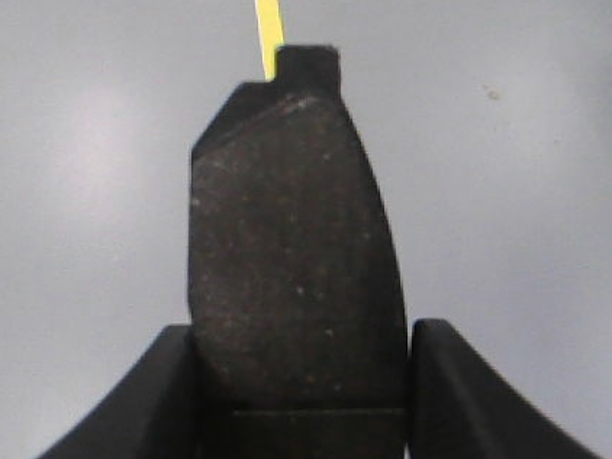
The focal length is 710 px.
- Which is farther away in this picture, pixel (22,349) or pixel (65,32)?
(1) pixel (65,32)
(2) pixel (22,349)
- (1)
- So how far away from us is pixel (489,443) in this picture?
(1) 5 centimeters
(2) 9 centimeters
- (2)
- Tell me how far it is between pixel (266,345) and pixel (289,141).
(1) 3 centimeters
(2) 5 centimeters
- (1)
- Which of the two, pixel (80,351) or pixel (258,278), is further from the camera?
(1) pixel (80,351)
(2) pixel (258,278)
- (1)
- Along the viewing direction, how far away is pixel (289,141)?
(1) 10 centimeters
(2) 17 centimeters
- (1)
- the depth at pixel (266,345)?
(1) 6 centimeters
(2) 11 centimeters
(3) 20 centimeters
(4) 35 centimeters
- (2)
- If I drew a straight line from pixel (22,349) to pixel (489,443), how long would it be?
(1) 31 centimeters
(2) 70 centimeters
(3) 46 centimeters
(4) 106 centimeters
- (4)
